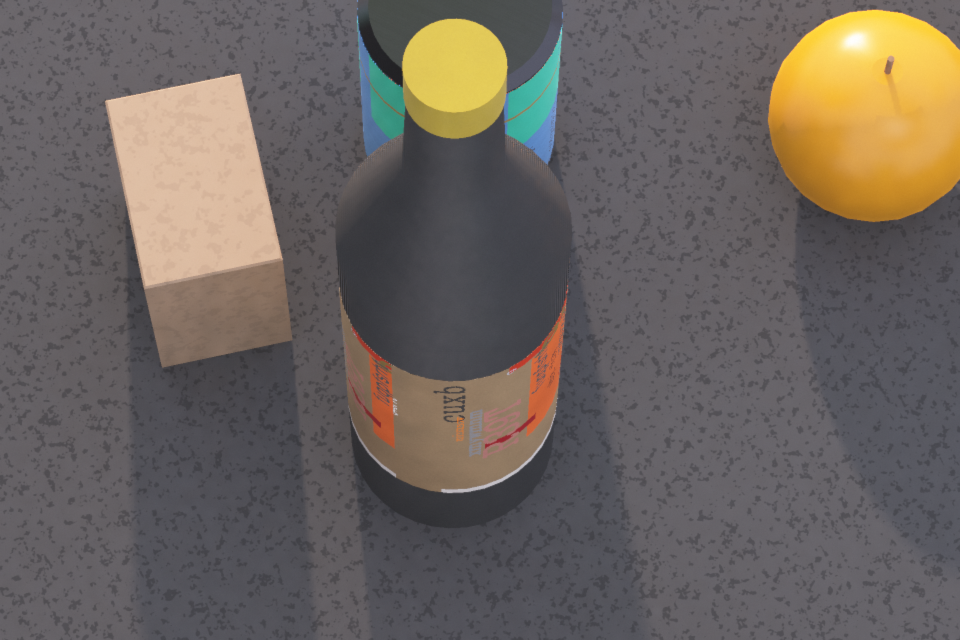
the bottle seen at x=453, y=293 compared to the surface at x=958, y=172, nearer ... bottle seen at x=453, y=293
the box seen at x=200, y=220 depth value (mm) ... 1111
the surface at x=544, y=55 z-depth (mm) ... 1104
3D dist the surface at x=543, y=426 to the box seen at x=200, y=220 (mm) ... 144
the surface at x=543, y=426 camera depth (mm) ... 1100
distance from camera to the surface at x=915, y=185 (mm) ... 1148
camera-to-surface at x=508, y=110 distance (mm) ... 1114
the surface at x=867, y=293 depth (from camera) (mm) ... 1187
